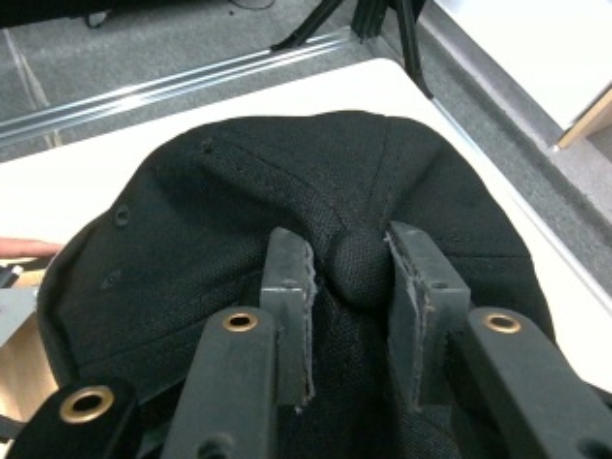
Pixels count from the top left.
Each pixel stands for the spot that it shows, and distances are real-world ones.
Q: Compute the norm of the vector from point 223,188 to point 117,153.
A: 15 in
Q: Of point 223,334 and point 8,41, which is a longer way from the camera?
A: point 8,41
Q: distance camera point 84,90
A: 50 in
